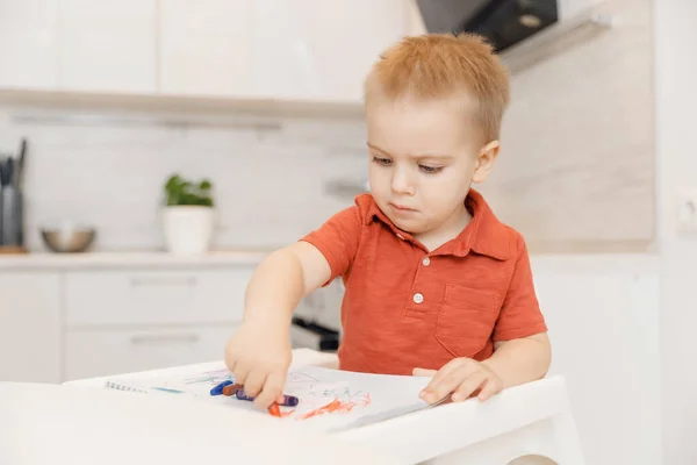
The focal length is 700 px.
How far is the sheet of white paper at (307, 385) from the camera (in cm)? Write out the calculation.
Edge pixels: (119, 378), (426, 409)
True size ~ 27.5 cm
Size in the image = sqrt((426 - 119)**2 + (409 - 378)**2) = 309 px
Depth = focal length * true size / size in the image = 700 * 27.5 / 309 = 62.3 cm
